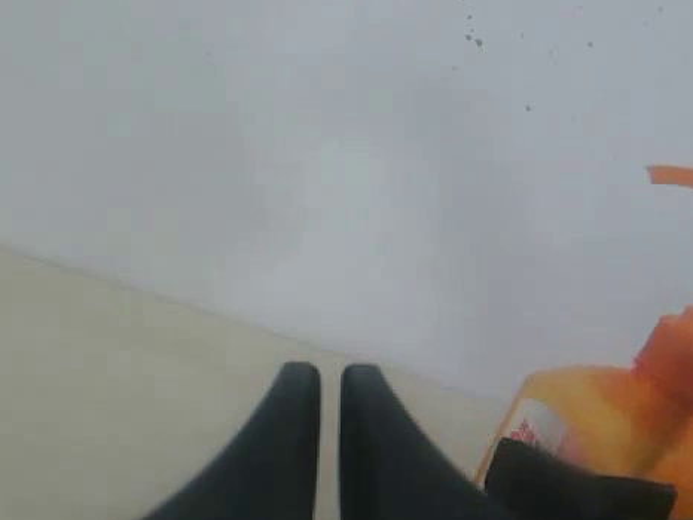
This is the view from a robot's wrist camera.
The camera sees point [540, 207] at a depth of 66.3 cm.
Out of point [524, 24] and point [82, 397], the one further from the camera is point [524, 24].
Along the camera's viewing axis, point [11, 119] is 64.8 cm out.
